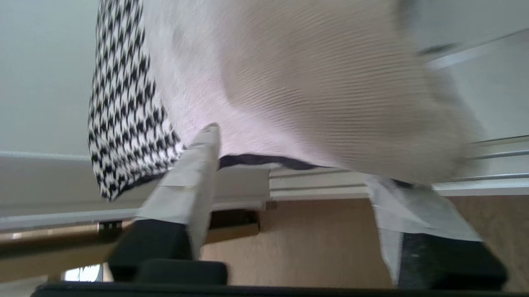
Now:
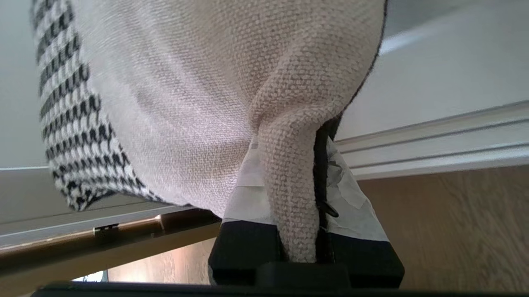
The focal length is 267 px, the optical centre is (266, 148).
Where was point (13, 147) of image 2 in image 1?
[51, 130]
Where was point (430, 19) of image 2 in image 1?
[444, 52]
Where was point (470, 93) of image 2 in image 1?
[477, 123]
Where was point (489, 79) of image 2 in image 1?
[497, 112]
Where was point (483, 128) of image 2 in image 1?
[488, 157]
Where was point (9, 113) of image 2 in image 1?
[51, 100]
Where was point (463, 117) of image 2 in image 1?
[470, 145]
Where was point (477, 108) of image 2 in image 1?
[484, 138]
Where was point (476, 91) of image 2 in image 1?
[483, 122]
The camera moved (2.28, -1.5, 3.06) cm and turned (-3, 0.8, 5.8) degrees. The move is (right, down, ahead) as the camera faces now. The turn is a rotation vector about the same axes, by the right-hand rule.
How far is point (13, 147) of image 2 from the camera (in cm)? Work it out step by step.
Same point in image 1: (51, 130)
Lens distortion: small
Corrected for the turn = (51, 130) rotated by (3, -0.8, -5.8) degrees = (43, 138)
Disparity in x = 43 - 13 = 30 px
Pixels from centre = 43 - 266 = -223 px
Depth = (focal length · move right - pixels from centre · move ahead) / disparity = (267 · 2.28 - (-223) · 3.06) / 30 = (608.76 - (-682.38)) / 30 = 1291.14 / 30 = 43.0 cm
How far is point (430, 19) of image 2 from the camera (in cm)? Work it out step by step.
Same point in image 1: (444, 52)
Lens distortion: small
Corrected for the turn = (444, 52) rotated by (3, -0.8, -5.8) degrees = (431, 19)
Disparity in x = 431 - 430 = 1 px, too small to triangulate
Depth by eye ≈ 51.3 cm
